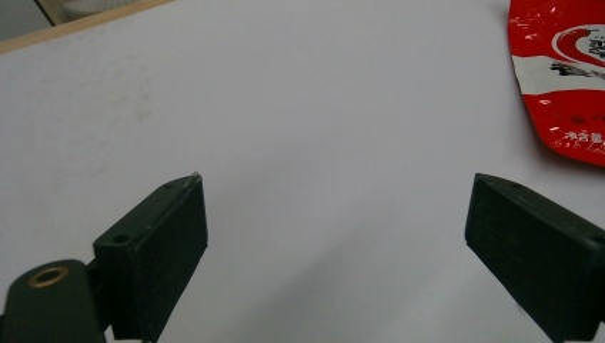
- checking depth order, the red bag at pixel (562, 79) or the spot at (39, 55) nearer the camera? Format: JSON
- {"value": "red bag at pixel (562, 79)"}
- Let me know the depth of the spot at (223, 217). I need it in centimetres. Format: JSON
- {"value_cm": 17.6}
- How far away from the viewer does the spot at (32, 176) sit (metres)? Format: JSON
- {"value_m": 0.203}
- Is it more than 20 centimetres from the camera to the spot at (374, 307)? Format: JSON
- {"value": false}
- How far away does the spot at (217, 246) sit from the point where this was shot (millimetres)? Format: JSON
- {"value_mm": 165}
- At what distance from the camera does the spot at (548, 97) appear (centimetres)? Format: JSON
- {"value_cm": 20.9}
